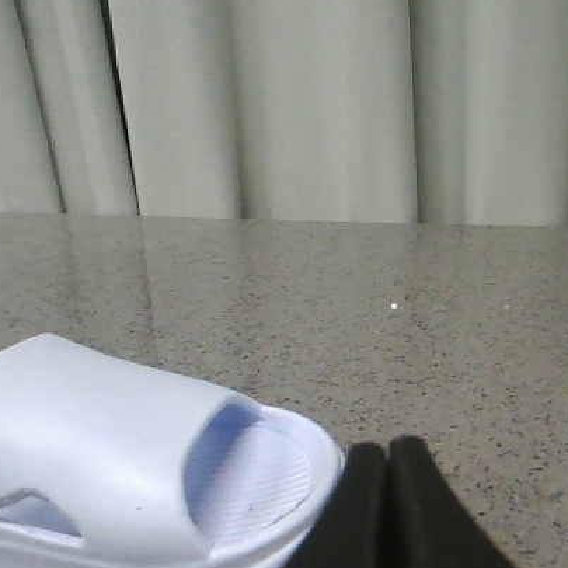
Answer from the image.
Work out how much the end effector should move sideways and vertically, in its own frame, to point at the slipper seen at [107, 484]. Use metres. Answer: 0.085 metres to the left; 0.054 metres down
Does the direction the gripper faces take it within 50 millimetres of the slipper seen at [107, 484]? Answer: no
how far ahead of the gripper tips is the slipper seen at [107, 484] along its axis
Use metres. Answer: around 0.081 metres
